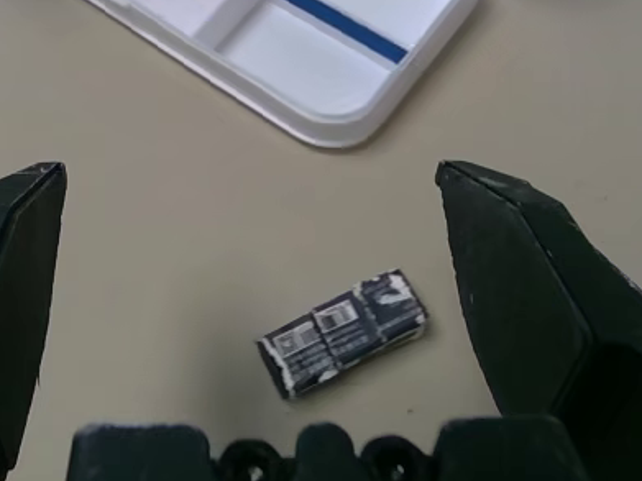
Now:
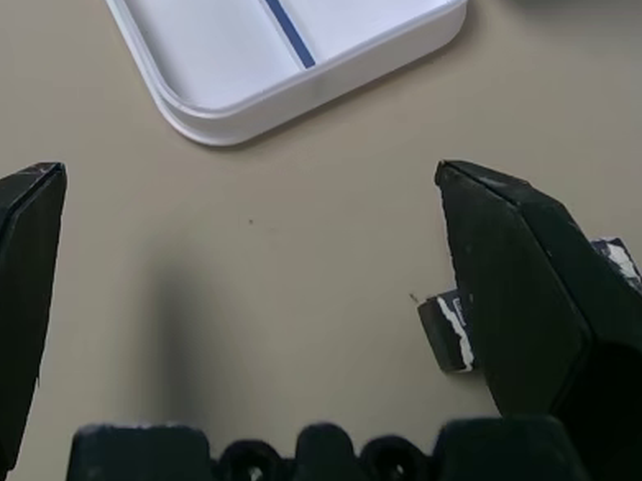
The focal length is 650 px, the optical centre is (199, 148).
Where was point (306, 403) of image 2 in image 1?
hidden
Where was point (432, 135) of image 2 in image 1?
[256, 206]
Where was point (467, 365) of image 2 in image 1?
[292, 387]
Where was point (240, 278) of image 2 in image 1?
[113, 349]
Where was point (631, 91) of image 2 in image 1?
[402, 148]
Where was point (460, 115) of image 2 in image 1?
[276, 187]
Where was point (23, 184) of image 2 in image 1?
on the gripper
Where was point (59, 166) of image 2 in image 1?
on the gripper
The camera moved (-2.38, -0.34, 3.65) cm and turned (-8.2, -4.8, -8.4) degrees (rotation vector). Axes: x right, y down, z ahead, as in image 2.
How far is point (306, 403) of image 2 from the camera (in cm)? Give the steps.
Same point in image 1: hidden, so can't triangulate
Estimated depth ≈ 13.8 cm
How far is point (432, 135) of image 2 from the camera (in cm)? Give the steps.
Same point in image 1: (256, 206)
Lens distortion: small
With the camera's turn undone = (256, 206) rotated by (8.2, 4.8, 8.4) degrees = (309, 125)
Parallax in x = 309 − 432 = -123 px
Pixels from centre = 309 − 199 = 110 px
Depth = (focal length × move right − pixels from centre × move ahead) ÷ parallax = (650 × (-2.38) − 110 × 3.65) ÷ (-123) = (-1547 − 401.5) ÷ (-123) = -1948.5 ÷ (-123) = 15.8 cm
